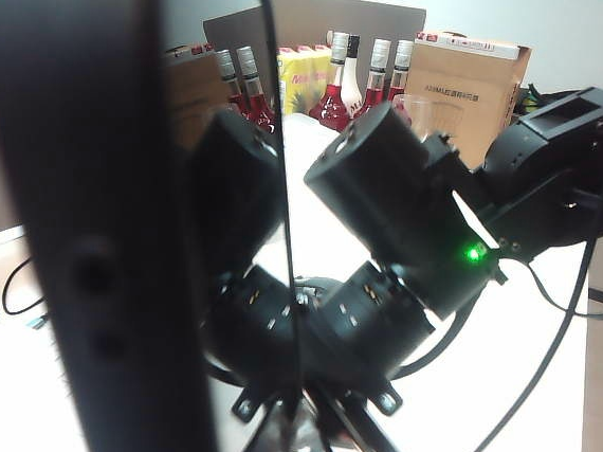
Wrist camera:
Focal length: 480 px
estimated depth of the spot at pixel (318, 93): 104.0 centimetres
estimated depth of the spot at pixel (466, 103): 113.3 centimetres
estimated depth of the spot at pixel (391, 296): 26.0 centimetres
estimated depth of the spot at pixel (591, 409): 147.3 centimetres
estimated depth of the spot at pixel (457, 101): 114.1 centimetres
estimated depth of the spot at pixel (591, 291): 206.1 centimetres
